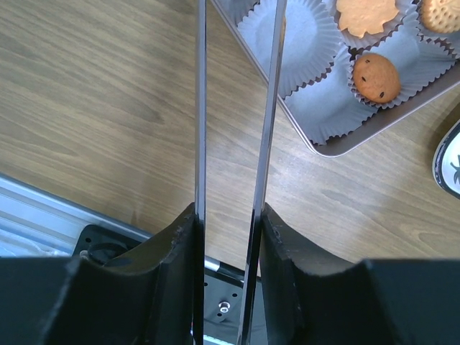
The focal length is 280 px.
(1) Which of left or right would make the claim 'the orange cookie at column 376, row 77 isn't on the gripper's ___' a lie, judging by the camera view?
Solution: right
(2) Would a gripper entering from the left border of the photo reach the orange cookie sooner than one entering from the right border?
Solution: no
(3) Should someone behind the camera, looking the same way, grab the tray at column 338, row 146 with their left or right hand to avoid reaching across their body?
Solution: right
